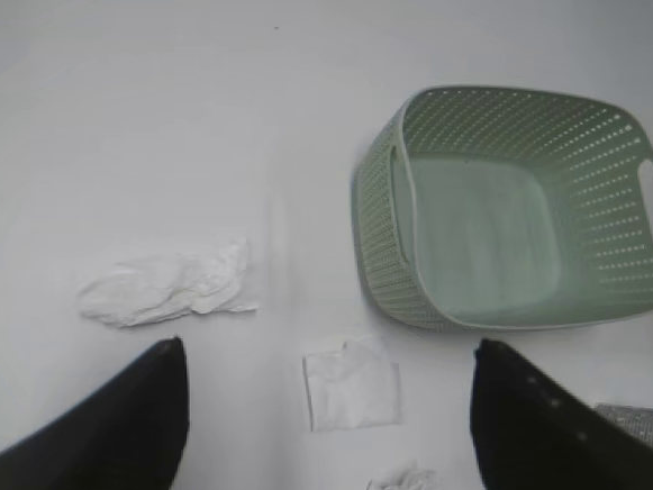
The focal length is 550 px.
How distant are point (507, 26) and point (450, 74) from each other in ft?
0.302

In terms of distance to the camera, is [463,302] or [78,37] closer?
[78,37]

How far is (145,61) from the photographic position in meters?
0.367

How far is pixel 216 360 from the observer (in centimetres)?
33.9

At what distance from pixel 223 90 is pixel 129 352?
0.186 meters

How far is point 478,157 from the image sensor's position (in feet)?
1.447

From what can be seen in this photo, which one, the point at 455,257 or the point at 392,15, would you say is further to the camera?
the point at 392,15

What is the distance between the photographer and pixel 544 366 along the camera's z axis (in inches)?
16.96

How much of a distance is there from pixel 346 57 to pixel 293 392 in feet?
0.841

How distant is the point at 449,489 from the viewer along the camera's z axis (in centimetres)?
37.3

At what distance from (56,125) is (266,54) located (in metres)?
0.154

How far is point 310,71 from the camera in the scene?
41.7 cm

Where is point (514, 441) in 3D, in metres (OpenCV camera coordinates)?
(0.033, 0.034, 0.098)

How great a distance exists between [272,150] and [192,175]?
0.200 ft

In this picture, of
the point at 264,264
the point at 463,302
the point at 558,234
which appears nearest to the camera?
the point at 264,264

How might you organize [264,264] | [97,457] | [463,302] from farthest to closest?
[463,302]
[264,264]
[97,457]

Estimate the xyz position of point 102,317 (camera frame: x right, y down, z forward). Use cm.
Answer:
(-12.6, 4.1, 31.1)

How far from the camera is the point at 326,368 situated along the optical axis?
359mm

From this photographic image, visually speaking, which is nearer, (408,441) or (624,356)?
(408,441)

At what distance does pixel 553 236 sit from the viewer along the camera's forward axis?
1.494 feet

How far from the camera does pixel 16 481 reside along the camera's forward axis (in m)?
0.069

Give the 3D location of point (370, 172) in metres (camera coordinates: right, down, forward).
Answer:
(0.029, -0.048, 0.361)

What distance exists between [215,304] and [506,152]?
260 mm
